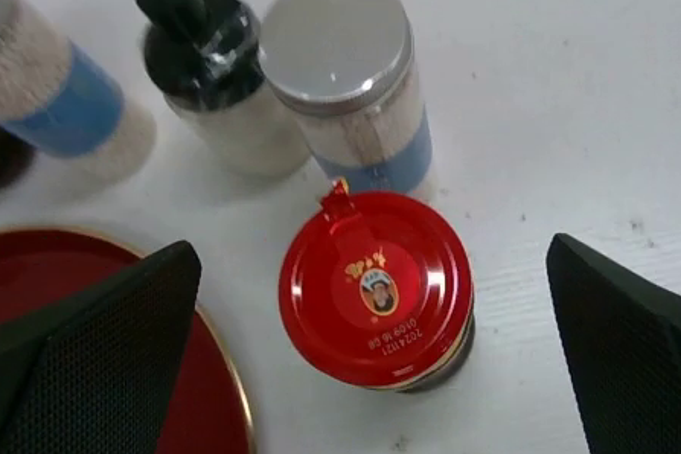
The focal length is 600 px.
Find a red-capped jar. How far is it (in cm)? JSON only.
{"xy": [377, 282], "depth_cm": 20.0}
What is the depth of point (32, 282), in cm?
36.1
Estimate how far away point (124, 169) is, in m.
0.376
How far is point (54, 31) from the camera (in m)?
0.299
